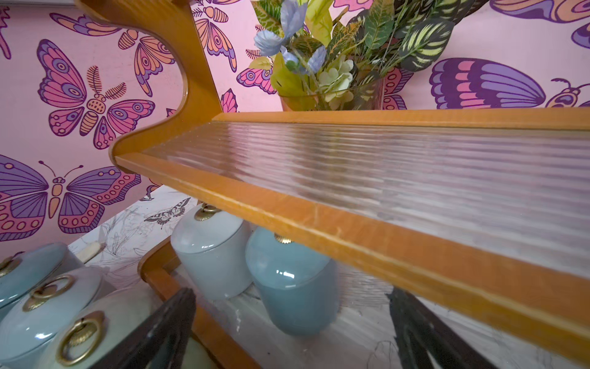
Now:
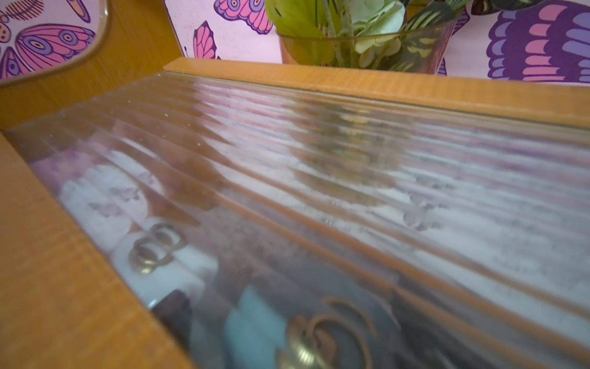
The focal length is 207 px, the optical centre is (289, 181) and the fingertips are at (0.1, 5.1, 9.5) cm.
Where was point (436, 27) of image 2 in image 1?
[372, 84]
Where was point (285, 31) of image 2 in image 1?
[283, 93]
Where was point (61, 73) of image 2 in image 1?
[162, 124]
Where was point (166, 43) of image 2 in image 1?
[214, 106]
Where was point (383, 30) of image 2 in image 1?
[340, 88]
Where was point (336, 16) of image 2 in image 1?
[312, 83]
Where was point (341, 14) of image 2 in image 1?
[315, 82]
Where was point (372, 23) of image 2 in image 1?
[333, 85]
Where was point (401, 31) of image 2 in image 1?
[351, 87]
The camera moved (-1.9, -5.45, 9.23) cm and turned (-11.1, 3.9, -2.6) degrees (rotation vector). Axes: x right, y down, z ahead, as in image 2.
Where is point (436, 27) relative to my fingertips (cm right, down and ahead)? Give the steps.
Same point in image 1: (372, 84)
Lens distortion: small
Without the rotation = (372, 84) rotated by (11.1, -3.9, 2.6) degrees = (370, 37)
Disparity in x = 370 - 436 = -66 px
Pixels from centre = 370 - 289 = 81 px
Depth = (focal length * move right - pixels from centre * move ahead) / disparity = (207 * (-1.9) - 81 * 9.23) / (-66) = (-393.3 - 747.63) / (-66) = -1140.93 / (-66) = 17.3 cm
Right of the camera ~ 12.3 cm
Down from the camera ~ -12.0 cm
Offset = (right, down, depth) - fingertips = (12.3, -12.0, 17.3) - (0.1, 5.1, 9.5) = (12.2, -17.1, 7.8) cm
If I closed now, would that point be between the fingertips? no
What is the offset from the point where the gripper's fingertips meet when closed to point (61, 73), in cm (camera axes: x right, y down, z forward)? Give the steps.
Same point in image 1: (162, 124)
Lens distortion: small
Without the rotation = (162, 124) rotated by (11.1, -3.9, 2.6) degrees = (134, 67)
Disparity in x = 134 - 61 = 73 px
Pixels from centre = 134 - 289 = -155 px
Depth = (focal length * move right - pixels from centre * move ahead) / disparity = (207 * (-1.9) - (-155) * 9.23) / 73 = (-393.3 - (-1430.65)) / 73 = 1037.35 / 73 = 14.2 cm
Right of the camera ~ -15.7 cm
Down from the camera ~ -6.9 cm
Offset = (right, down, depth) - fingertips = (-15.7, -6.9, 14.2) - (0.1, 5.1, 9.5) = (-15.8, -12.0, 4.7) cm
If I closed now, would that point be between the fingertips? no
